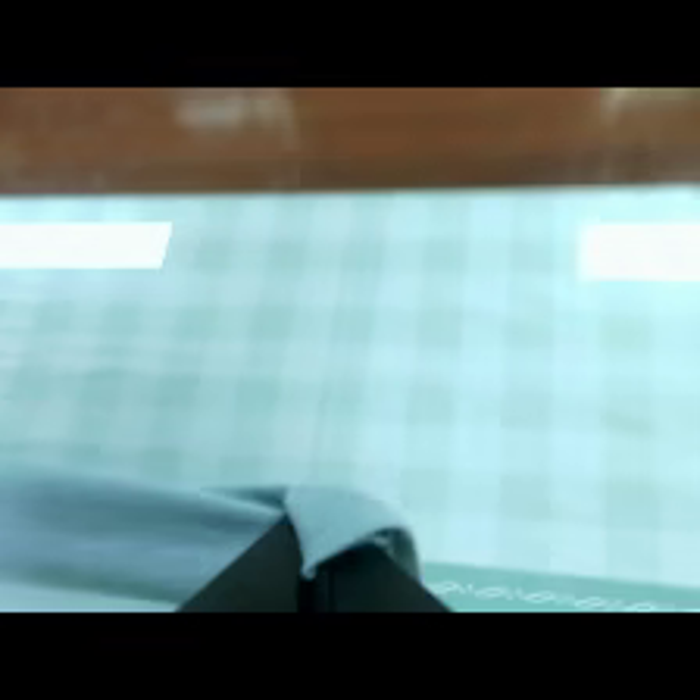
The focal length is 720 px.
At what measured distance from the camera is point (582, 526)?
0.554 m

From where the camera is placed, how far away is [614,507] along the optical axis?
558 millimetres

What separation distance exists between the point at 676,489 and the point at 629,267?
203 millimetres

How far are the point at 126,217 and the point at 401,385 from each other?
364 mm

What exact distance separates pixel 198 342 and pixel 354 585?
22.43 inches

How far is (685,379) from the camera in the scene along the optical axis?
0.590 m

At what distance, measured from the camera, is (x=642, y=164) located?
0.676m

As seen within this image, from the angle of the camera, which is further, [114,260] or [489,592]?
[114,260]

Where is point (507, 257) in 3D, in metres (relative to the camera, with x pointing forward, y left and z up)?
(0.668, -0.190, 0.122)

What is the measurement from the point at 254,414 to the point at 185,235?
0.225 metres

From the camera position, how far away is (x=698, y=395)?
0.583 m

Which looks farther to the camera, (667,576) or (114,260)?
(114,260)

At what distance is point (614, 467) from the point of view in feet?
1.875

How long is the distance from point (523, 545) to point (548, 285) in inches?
9.41

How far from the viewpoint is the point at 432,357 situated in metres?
0.640

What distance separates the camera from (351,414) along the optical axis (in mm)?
633

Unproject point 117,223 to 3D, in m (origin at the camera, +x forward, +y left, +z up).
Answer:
(0.776, 0.202, 0.179)

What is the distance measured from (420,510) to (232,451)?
0.571 ft

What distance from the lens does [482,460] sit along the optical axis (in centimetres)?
59.1

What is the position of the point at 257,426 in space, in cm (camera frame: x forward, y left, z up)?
(64.6, 4.2, -3.4)
